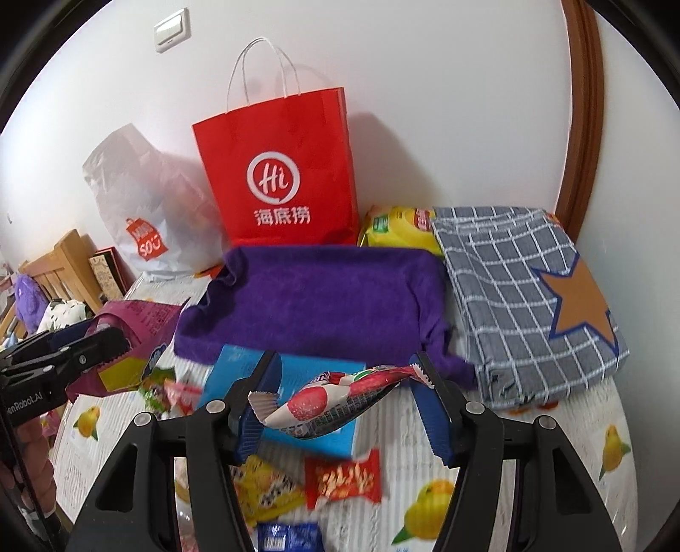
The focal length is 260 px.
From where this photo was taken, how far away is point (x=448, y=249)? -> It's about 33.8 cm away.
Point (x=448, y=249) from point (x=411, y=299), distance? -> I'd say 8.8 cm.
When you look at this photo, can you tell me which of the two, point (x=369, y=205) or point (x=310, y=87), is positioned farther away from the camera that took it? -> I'd go with point (x=369, y=205).
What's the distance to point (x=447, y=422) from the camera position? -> Its depth is about 6.7 cm.
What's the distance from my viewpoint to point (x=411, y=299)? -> Point (x=411, y=299) sits about 34.5 cm away.
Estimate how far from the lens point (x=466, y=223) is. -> 39.5 cm or so.
